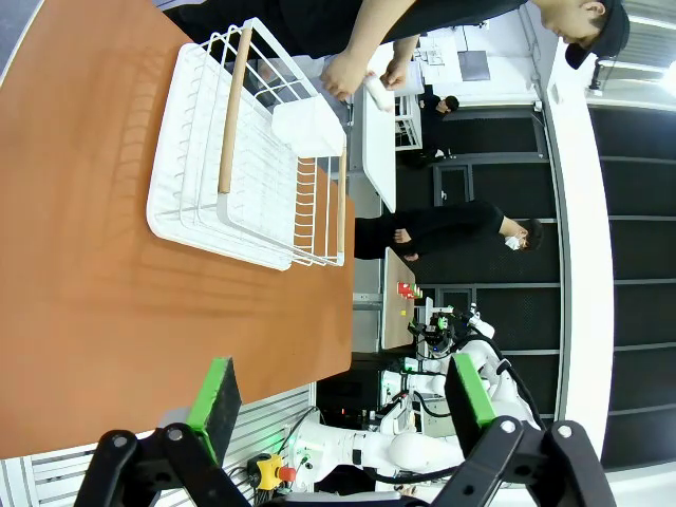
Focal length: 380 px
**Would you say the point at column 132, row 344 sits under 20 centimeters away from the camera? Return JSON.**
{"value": false}

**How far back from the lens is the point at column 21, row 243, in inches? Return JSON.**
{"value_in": 11.2}

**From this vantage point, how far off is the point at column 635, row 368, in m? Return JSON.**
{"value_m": 3.593}

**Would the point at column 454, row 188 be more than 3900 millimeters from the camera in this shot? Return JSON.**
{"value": true}

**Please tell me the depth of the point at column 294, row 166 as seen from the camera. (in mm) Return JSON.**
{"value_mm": 888}

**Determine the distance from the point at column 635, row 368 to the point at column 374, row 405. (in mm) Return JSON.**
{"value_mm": 3833}

